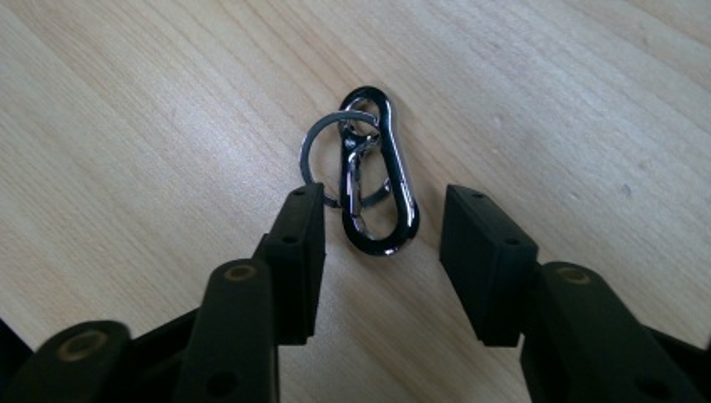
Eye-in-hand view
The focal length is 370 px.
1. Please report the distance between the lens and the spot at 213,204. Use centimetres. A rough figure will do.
Approximately 12 cm.
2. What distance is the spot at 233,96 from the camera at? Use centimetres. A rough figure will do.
The camera is 12 cm from the spot at 233,96.
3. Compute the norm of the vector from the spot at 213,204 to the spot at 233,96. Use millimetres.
Close to 36 mm.
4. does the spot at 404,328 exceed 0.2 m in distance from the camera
No.
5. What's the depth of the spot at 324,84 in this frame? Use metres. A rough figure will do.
Somewhere near 0.11 m.
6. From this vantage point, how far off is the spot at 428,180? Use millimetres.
Around 111 mm.
